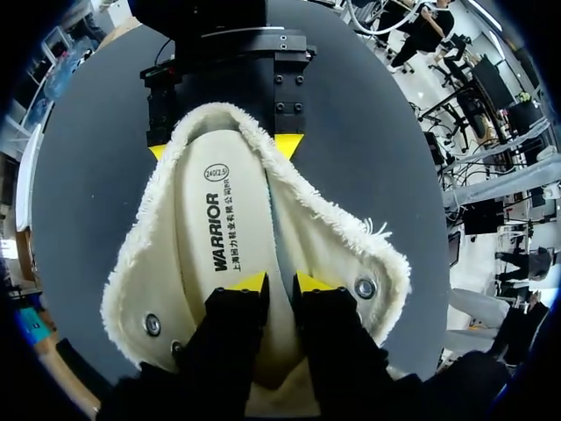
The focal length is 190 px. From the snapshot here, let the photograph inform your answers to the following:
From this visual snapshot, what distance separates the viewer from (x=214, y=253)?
0.108 metres

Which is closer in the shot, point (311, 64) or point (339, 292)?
point (339, 292)

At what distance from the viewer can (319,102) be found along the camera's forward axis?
6.54 inches

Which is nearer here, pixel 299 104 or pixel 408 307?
pixel 299 104

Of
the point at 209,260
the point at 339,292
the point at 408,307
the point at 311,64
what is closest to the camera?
the point at 339,292

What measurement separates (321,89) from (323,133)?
5.9 cm

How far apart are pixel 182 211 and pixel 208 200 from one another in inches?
0.73

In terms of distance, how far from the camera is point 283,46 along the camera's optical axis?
8.7 centimetres

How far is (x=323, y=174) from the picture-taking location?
15.5cm

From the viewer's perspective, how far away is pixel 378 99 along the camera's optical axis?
183mm

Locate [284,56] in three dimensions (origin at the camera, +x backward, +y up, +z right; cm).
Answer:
(-9.1, 9.7, 0.1)

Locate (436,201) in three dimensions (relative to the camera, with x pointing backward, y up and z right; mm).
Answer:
(-177, 6, 197)

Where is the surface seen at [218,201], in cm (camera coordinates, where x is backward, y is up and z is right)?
(-11.2, 0.3, -4.0)

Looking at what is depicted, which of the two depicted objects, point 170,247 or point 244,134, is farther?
point 244,134

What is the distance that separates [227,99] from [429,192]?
0.253 meters

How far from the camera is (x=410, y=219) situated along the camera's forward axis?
0.543 feet

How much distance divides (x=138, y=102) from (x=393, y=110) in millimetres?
309

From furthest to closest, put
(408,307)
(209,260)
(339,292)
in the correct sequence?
(408,307)
(209,260)
(339,292)

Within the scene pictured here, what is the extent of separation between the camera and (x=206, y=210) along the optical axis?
0.110 meters

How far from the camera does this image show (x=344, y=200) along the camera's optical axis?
0.155m

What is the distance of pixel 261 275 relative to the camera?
10.2 cm

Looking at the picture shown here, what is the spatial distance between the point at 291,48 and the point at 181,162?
10.3cm

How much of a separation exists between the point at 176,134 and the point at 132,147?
0.297ft
